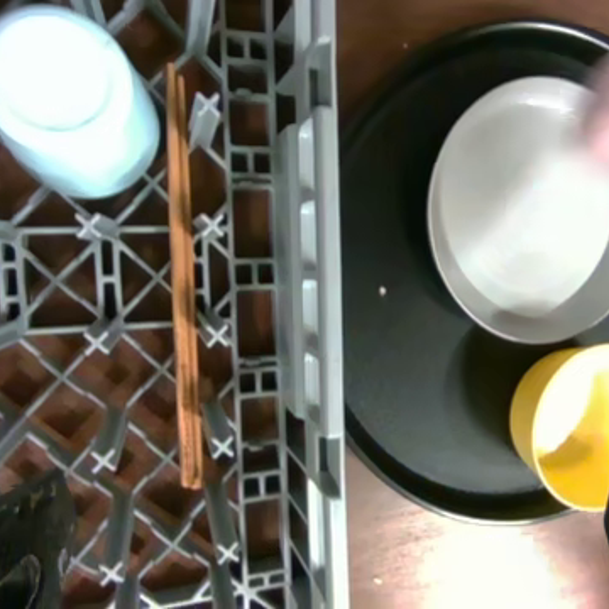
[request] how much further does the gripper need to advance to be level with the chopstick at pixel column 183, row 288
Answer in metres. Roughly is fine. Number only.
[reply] 0.21
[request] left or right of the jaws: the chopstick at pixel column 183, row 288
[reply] left
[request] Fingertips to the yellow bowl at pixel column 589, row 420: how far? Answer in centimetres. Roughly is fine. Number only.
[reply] 40
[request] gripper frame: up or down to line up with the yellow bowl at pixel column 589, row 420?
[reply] down
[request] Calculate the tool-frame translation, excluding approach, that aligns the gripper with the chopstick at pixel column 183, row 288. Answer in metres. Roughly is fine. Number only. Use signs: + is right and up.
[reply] -0.09, -0.06
